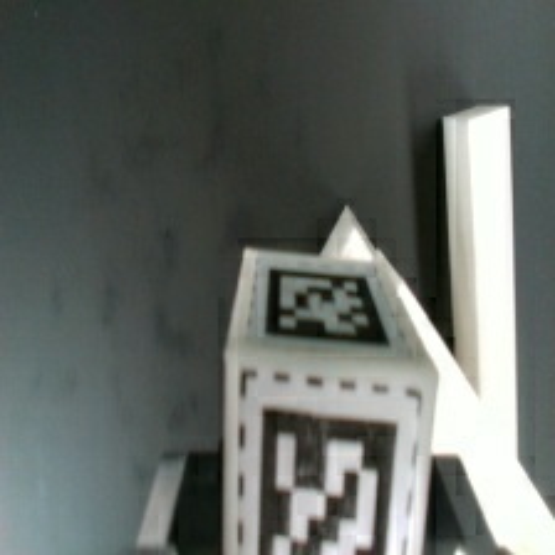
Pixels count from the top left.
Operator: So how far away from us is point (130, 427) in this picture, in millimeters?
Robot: The camera sees point (130, 427) at a depth of 241 mm.
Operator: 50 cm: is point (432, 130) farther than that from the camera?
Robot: nope
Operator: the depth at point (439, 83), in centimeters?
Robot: Relative to the camera, point (439, 83) sits at a depth of 21.7 cm.
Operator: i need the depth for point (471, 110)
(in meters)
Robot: In this image, the depth of point (471, 110) is roughly 0.215 m.
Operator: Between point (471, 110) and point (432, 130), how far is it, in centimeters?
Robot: Measured point to point, point (432, 130) and point (471, 110) are 2.1 cm apart.
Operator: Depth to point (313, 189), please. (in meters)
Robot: Measured from the camera, point (313, 189) is 0.223 m away.
